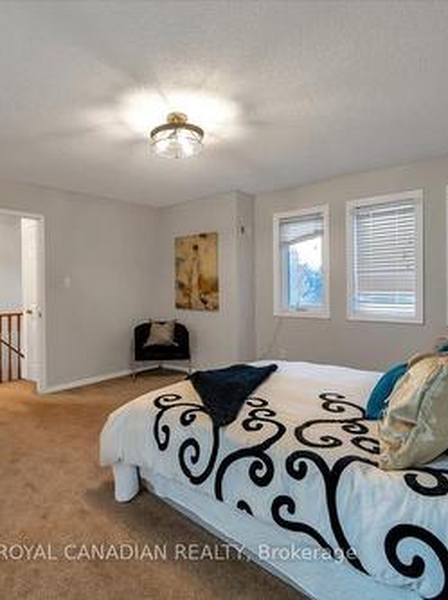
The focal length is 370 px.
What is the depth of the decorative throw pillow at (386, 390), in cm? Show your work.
Endpoints: (400, 363), (370, 419)
Physical size ≈ 31.4 cm
Apparent size = sqrt((400 - 370)^2 + (419 - 363)^2) = 64 px
Depth = focal length * physical size / apparent size = 370 * 31.4 / 64 = 181.5 cm
